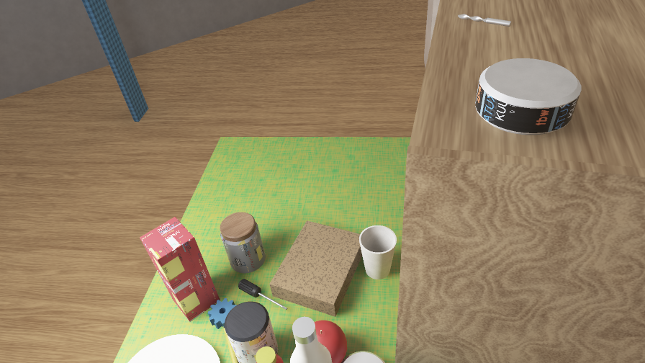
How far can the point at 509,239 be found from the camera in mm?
424

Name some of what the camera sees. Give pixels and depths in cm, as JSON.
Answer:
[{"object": "can", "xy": [250, 330], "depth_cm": 71.4}, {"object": "gear", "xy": [220, 312], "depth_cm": 85.8}, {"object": "screwdriver", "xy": [255, 291], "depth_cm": 87.6}]

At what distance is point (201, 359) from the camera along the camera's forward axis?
0.790m

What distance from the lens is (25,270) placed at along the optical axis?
1862mm

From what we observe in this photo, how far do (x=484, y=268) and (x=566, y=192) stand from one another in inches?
4.90

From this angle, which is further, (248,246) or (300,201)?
(300,201)

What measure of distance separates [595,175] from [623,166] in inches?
0.89

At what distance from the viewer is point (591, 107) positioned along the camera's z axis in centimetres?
41.7

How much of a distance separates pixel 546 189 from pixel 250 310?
523 mm

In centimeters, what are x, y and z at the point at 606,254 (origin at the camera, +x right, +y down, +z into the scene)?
(25.8, 6.6, 40.4)

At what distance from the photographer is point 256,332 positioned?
71.1 cm

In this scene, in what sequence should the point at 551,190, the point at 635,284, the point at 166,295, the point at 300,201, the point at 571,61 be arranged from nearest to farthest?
the point at 551,190 < the point at 635,284 < the point at 571,61 < the point at 166,295 < the point at 300,201

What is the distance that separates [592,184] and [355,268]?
0.598m

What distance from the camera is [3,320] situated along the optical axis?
5.521 ft

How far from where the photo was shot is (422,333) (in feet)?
1.880

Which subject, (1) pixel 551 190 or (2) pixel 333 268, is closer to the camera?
(1) pixel 551 190

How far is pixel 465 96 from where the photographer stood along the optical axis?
448 mm

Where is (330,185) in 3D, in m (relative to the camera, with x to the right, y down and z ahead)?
(0.021, 0.010, 1.122)
